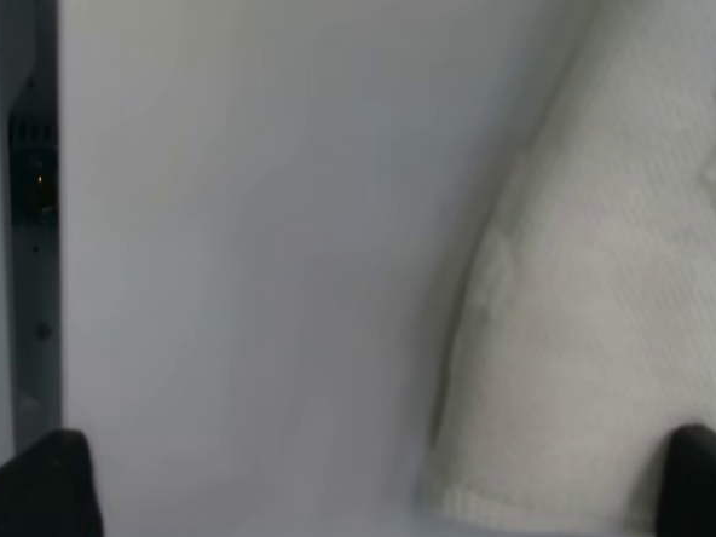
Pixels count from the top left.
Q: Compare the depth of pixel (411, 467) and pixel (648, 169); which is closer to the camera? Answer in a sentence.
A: That's pixel (648, 169).
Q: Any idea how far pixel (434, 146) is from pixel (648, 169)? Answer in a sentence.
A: They're about 2.9 cm apart.
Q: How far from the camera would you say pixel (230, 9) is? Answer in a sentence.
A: The depth is 9.8 cm.
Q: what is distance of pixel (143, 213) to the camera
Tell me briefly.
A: Roughly 10.8 cm from the viewpoint.
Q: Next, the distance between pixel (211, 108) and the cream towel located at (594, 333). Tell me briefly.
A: Around 6.4 cm, point to point.
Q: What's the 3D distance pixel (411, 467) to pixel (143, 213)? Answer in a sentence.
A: It's about 6.1 cm.
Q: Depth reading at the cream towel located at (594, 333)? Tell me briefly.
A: Roughly 10.8 cm from the viewpoint.
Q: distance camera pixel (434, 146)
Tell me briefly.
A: Approximately 10.4 cm.
